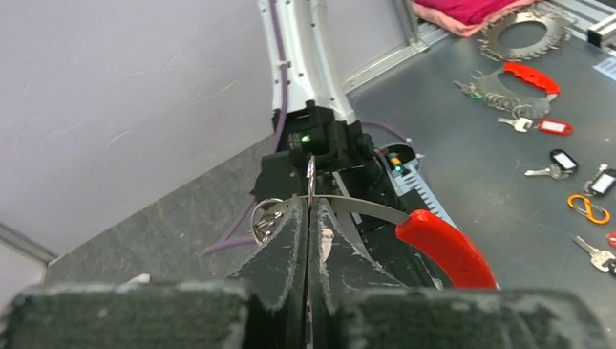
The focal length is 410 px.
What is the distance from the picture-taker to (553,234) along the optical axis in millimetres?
530

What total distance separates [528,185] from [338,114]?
291 mm

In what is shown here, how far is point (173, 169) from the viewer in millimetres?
970

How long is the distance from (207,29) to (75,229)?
593 millimetres

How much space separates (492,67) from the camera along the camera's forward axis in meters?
0.755

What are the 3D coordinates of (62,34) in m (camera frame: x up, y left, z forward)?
(0.249, 0.437, 0.726)

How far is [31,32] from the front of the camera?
27.94 inches

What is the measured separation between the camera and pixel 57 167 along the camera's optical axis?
2.919 feet

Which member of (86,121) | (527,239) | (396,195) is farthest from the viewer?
(86,121)

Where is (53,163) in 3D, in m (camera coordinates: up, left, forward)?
(0.025, 0.540, 0.880)

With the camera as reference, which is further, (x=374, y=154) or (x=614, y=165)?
(x=374, y=154)

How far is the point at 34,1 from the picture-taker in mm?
681

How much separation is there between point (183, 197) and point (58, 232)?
0.340 metres

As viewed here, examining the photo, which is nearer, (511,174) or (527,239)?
(527,239)

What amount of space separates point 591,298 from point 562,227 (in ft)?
0.315

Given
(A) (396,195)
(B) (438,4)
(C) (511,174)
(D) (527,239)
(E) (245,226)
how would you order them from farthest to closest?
(B) (438,4)
(E) (245,226)
(A) (396,195)
(C) (511,174)
(D) (527,239)

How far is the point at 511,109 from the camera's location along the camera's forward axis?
0.674 metres

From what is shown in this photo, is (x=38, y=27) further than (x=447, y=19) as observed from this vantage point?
No

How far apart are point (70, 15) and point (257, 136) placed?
1.423 feet

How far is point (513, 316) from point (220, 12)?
82.4 cm

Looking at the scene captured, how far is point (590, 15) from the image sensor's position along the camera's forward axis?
2.395ft

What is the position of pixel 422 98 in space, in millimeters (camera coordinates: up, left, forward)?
(148, -222, 788)

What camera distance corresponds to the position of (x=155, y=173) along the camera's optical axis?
3.163ft
